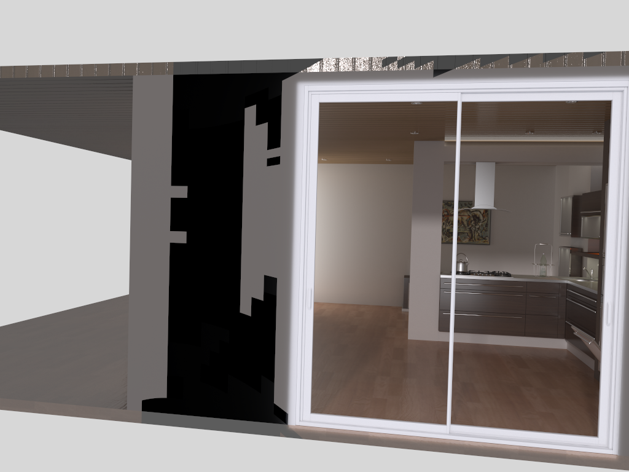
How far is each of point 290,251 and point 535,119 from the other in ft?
10.5

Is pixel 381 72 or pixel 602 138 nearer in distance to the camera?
pixel 381 72

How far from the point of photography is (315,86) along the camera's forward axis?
4.11 m

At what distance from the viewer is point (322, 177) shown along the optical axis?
10.6 meters

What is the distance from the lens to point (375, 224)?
34.2ft

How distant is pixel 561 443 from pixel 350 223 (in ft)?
22.6

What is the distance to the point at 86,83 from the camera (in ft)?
15.3

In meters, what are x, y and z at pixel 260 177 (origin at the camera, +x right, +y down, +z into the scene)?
(-0.41, -0.45, 4.20)

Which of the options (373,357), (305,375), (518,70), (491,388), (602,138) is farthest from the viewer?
(602,138)

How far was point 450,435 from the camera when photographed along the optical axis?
4.00 metres

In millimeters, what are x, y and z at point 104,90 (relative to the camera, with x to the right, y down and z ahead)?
(-1883, -1310, 4891)

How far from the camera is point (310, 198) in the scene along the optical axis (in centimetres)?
417

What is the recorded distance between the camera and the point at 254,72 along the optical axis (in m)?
4.19

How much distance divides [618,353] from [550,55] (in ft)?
7.00

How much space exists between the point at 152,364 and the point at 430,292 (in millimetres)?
4168

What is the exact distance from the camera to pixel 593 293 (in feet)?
19.7

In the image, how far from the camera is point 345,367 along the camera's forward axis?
5895 millimetres

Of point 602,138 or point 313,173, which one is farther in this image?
point 602,138

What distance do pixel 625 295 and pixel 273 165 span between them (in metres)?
2.68

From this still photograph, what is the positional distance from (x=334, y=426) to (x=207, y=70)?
9.55 ft

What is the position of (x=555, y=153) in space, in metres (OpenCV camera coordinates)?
(3.13, -1.06, 7.07)

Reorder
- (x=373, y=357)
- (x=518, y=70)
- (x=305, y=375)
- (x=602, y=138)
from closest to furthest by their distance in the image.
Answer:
(x=518, y=70), (x=305, y=375), (x=373, y=357), (x=602, y=138)

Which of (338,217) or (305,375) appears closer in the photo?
(305,375)
